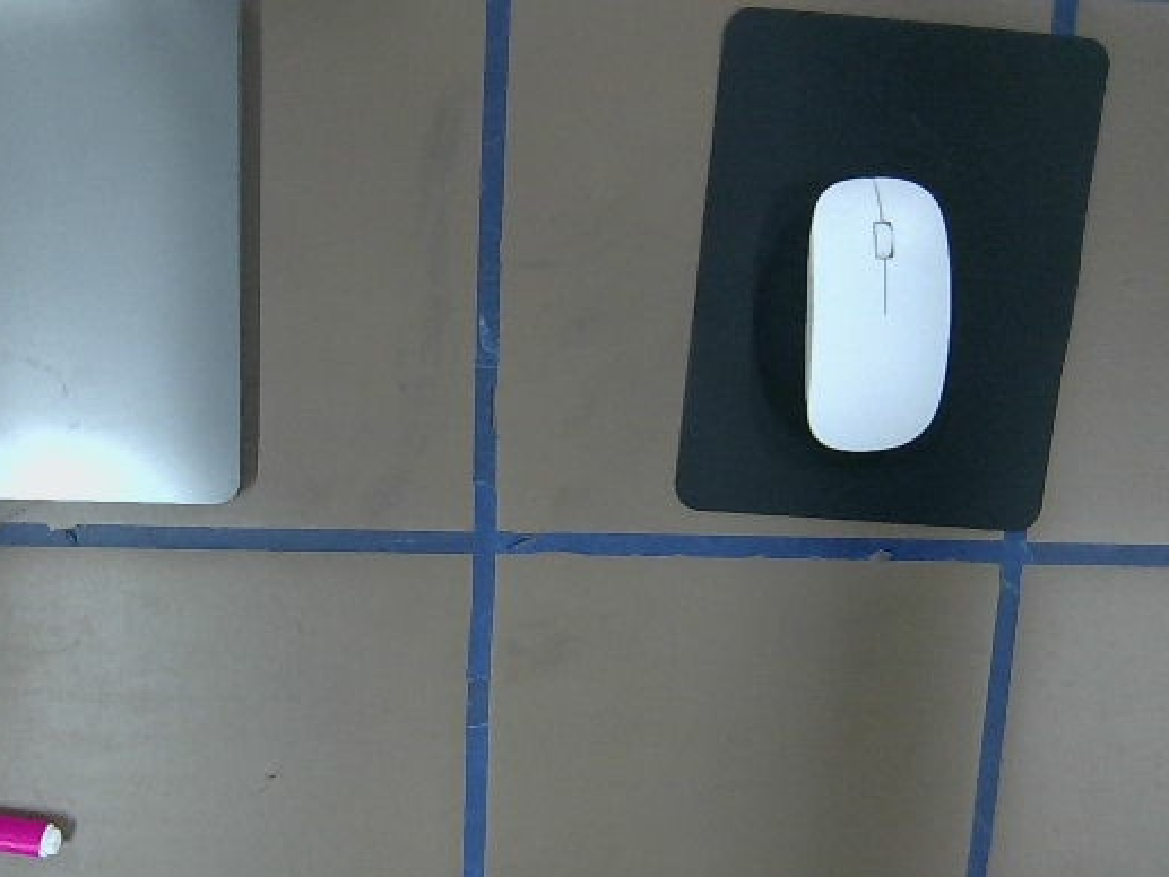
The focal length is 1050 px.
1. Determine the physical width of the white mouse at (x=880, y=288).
around 5.9 centimetres
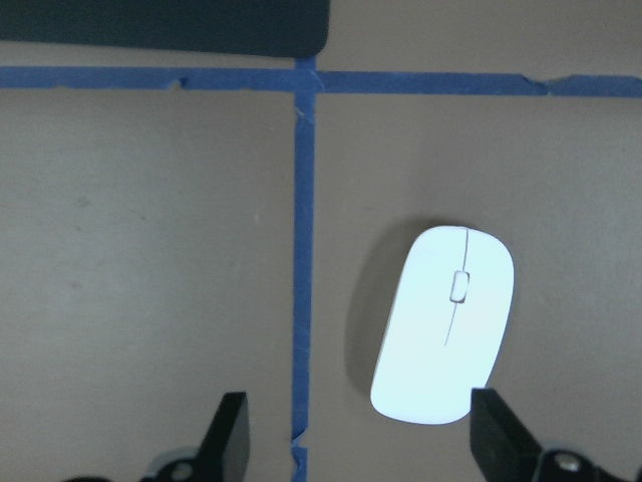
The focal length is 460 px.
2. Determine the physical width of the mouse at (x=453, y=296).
around 5.9 centimetres
